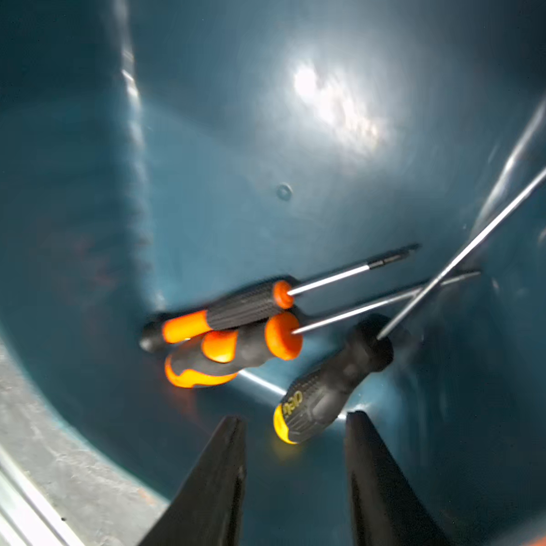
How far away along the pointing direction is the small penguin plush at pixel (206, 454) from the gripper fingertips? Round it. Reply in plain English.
I can't tell, because I don't see any small penguin plush.
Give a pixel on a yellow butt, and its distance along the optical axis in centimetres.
(281, 425), 14 centimeters
